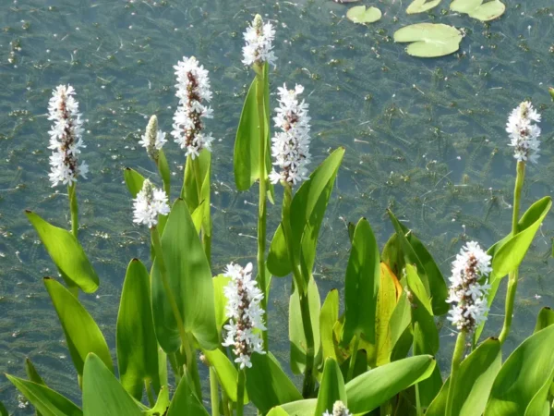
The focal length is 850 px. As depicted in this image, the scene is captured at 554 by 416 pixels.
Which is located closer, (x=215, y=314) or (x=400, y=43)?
(x=215, y=314)

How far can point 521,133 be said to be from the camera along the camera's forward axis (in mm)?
1961

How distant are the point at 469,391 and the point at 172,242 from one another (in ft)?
2.65

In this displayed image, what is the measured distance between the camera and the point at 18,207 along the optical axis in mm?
3742

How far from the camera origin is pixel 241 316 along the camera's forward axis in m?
1.65

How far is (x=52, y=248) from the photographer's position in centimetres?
222

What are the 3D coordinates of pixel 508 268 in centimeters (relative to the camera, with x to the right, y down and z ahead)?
(60, 16, 221)

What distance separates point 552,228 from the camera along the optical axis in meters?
3.87

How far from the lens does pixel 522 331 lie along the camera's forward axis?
11.6 feet

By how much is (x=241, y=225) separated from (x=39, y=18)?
6.11 feet

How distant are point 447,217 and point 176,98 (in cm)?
144

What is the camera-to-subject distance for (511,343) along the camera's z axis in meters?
3.54

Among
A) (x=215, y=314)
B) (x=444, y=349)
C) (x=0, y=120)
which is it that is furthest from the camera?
(x=0, y=120)

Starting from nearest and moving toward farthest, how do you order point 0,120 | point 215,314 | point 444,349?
1. point 215,314
2. point 444,349
3. point 0,120

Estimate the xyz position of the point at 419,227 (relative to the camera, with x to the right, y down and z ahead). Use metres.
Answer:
(0.64, 0.09, 3.84)

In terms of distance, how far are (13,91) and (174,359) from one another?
2.31 m

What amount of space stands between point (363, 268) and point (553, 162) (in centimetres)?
213

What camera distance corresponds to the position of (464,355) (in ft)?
10.4

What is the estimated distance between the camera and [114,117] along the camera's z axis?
414cm

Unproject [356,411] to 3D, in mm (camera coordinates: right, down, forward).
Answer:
(200, 510, 2129)

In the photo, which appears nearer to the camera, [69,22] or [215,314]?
[215,314]

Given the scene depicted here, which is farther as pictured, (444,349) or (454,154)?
(454,154)

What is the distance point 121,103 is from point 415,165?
1480mm
